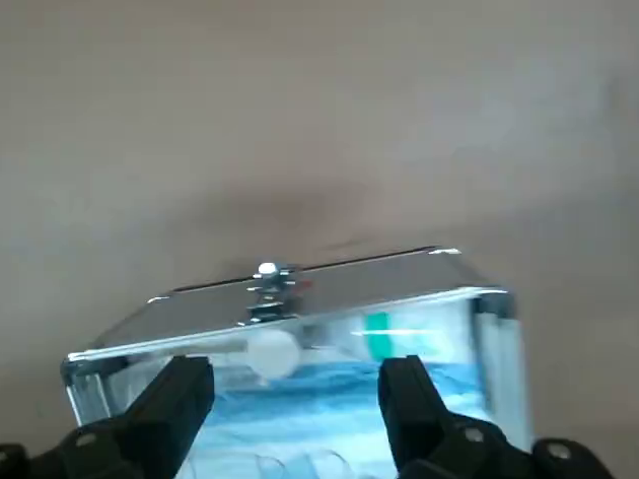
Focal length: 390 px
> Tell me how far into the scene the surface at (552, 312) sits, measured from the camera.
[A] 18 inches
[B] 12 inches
B
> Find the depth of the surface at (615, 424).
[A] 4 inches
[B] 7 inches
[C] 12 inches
C
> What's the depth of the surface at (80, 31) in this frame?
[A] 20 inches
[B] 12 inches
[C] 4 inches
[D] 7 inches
B
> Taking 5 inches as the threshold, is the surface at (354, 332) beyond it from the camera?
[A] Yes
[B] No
A
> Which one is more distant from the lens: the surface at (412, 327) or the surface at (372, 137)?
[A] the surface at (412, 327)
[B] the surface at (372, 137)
B
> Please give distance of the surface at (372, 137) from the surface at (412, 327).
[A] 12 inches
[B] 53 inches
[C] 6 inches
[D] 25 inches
C
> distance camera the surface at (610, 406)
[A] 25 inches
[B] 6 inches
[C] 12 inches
C
